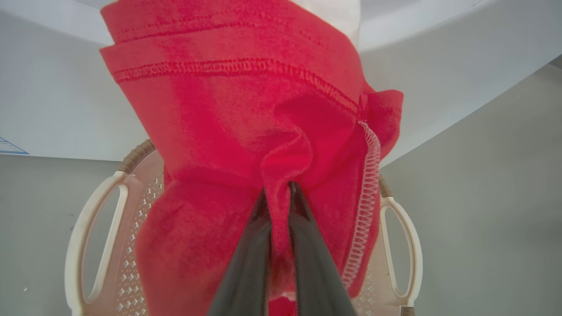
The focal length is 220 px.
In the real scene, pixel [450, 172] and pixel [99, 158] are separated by 76.7 centimetres, point to point.
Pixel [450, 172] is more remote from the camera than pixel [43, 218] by 25.6 centimetres.
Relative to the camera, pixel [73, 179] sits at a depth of 31.8 centimetres.
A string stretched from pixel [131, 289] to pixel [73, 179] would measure 23.5 centimetres.
